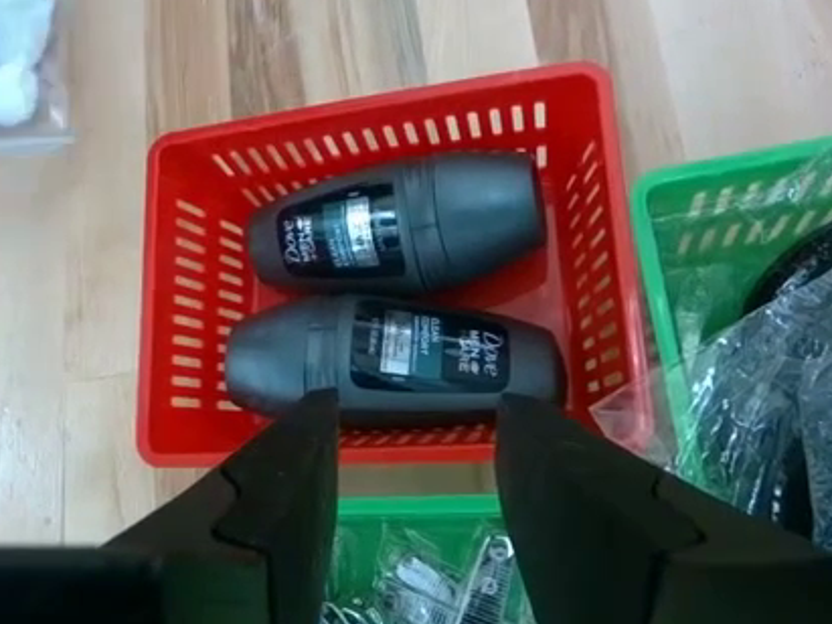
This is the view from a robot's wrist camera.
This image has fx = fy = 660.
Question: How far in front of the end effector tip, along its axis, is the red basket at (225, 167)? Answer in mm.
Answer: 146 millimetres

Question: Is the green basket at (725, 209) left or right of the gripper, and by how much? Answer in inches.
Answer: 3.8 inches to the right

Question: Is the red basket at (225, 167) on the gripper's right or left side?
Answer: left

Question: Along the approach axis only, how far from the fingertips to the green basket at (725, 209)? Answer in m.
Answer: 0.090 metres

